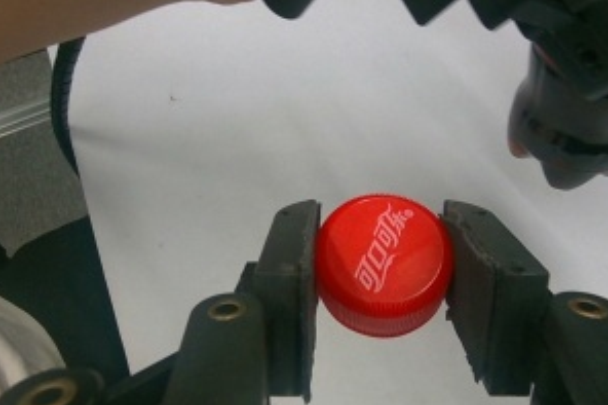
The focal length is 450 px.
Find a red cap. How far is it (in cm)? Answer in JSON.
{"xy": [383, 264], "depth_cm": 8.5}
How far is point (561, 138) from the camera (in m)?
0.192
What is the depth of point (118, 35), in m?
0.405
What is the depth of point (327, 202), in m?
0.296
